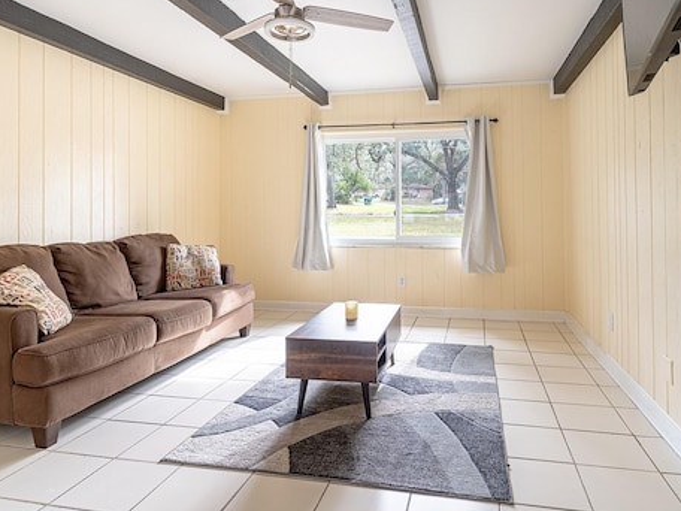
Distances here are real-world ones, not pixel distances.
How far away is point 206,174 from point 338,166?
4.85 ft

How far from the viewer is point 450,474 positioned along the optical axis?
2176mm

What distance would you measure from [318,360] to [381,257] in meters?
2.94

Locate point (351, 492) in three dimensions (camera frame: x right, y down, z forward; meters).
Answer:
(0.04, 0.93, 2.05)

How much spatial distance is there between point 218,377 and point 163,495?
1397 mm

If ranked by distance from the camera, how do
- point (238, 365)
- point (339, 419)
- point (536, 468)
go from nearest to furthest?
point (536, 468) → point (339, 419) → point (238, 365)

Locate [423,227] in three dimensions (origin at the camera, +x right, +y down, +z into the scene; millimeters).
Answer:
(883, -305, 5429)

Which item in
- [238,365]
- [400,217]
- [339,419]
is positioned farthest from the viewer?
[400,217]

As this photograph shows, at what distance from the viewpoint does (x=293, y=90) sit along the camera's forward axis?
5330 mm

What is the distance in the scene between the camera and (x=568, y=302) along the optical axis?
4.98 meters

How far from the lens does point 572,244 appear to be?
4.79 metres

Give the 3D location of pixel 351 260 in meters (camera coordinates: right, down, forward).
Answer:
(0.12, 0.05, 5.55)

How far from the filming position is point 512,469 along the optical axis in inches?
88.0

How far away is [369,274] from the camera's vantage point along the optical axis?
5515 millimetres

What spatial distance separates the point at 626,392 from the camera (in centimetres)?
312

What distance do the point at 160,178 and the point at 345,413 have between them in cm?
308

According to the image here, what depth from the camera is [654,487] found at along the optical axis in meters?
2.11

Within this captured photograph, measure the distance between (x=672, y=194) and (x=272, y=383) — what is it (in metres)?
2.42

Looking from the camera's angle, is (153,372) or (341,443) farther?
(153,372)

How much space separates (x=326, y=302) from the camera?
5.62 meters

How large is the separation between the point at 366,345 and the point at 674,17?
1.82 meters

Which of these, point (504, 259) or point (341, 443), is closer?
point (341, 443)

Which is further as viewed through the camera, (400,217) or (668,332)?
(400,217)
